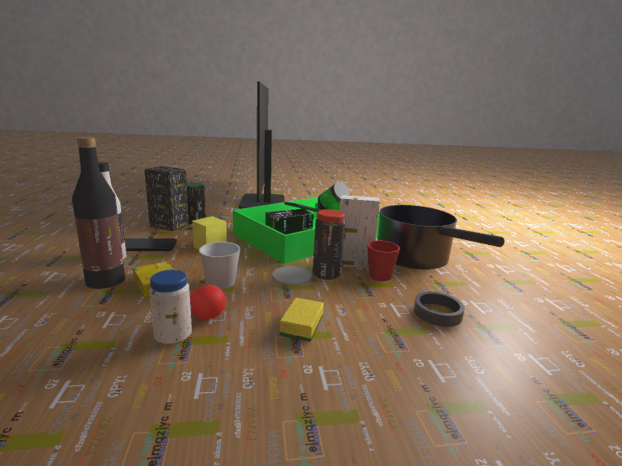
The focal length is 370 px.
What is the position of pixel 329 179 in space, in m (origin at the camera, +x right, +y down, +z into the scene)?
(0.101, -0.289, 1.996)

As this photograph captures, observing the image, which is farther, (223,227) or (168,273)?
(223,227)

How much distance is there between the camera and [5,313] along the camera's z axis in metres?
0.667

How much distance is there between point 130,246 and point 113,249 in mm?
215

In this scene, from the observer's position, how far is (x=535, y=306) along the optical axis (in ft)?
2.587

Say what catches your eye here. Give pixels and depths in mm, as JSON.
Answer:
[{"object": "coaster", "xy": [292, 275], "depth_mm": 860}, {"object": "can", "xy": [196, 201], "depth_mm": 1156}, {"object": "box", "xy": [166, 197], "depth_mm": 1082}]

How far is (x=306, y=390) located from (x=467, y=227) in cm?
97.9

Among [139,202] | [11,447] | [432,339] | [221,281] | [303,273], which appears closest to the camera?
[11,447]

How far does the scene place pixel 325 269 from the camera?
0.845 m

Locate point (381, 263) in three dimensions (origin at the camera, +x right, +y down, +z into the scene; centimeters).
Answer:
(15.8, 6.8, 84.5)

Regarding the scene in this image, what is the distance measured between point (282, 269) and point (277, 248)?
0.241ft

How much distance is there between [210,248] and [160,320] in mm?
256

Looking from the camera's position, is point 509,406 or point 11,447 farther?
point 509,406

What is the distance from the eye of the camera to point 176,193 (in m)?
1.095

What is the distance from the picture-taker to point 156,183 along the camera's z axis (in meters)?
1.081

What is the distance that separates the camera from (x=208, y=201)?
1455 millimetres

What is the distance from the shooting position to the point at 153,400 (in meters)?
0.496

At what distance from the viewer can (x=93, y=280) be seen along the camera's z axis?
0.761 meters
